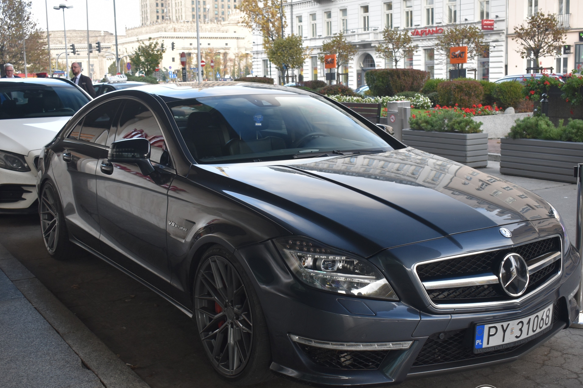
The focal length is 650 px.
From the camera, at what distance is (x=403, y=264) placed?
2771 mm

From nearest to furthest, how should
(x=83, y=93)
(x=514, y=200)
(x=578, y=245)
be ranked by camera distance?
(x=514, y=200), (x=578, y=245), (x=83, y=93)

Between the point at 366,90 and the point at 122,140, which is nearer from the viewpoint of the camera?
the point at 122,140

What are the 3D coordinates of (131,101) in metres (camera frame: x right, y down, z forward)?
(-1.13, -0.66, 4.65)

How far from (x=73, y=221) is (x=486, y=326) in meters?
3.64

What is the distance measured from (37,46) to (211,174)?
2161 inches

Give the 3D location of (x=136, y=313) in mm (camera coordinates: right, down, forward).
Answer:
(-1090, 842, 4565)

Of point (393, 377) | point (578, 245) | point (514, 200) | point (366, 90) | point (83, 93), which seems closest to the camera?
point (393, 377)

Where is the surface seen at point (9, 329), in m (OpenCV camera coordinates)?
(-1.80, 0.87, 4.15)

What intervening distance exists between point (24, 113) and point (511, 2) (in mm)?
44436

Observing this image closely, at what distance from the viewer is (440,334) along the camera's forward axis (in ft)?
9.17

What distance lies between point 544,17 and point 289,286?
134 feet

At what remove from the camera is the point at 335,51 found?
55.7m

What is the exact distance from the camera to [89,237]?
16.5 feet

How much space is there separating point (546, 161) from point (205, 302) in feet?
23.4

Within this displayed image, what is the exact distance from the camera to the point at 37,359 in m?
3.69

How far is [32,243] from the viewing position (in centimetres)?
664

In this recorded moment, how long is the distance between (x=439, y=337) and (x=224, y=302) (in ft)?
3.56

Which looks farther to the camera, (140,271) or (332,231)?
(140,271)

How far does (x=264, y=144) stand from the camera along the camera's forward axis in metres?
4.17

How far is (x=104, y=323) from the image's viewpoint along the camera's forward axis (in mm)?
4401

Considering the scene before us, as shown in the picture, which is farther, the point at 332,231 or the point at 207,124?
the point at 207,124

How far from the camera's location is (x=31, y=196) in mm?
7325
